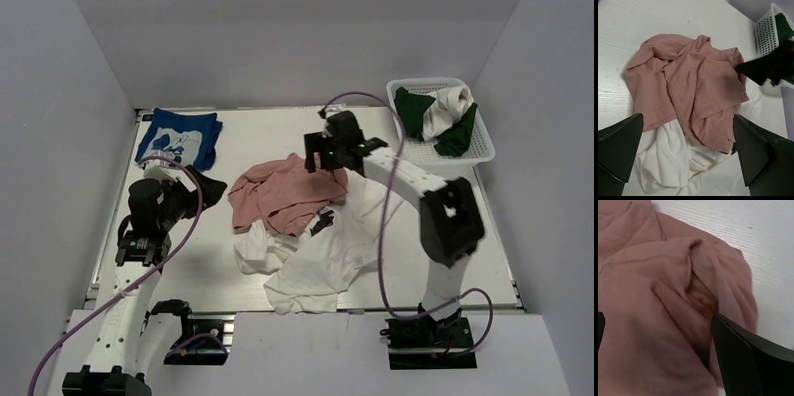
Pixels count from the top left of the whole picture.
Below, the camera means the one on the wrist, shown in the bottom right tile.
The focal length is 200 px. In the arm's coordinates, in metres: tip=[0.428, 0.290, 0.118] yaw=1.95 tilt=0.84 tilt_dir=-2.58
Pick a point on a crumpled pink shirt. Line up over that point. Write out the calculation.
Crumpled pink shirt: at (630, 302)
Spot straight below the gripper: (665, 311)
Gap right in the image ≈ -0.034 m
Gap up in the image ≈ 0.007 m
Image right, in the arm's axes = (cos(yaw), sin(yaw)) = (cos(1.95), sin(1.95)) = (-0.370, 0.929)
Image up, in the arm's axes = (-sin(yaw), cos(yaw)) = (-0.929, -0.370)
Move = gap right × image right + gap up × image up = -0.034 × (-0.370, 0.929) + 0.007 × (-0.929, -0.370) = (0.006, -0.034) m
Target = tip + move = (0.428, 0.290) + (0.006, -0.034) = (0.434, 0.256) m
Length of the move = √(0.006² + (-0.034)²) = 0.035 m
Lined up already (within 0.02 m)? 0.035 ≥ 0.02, so no
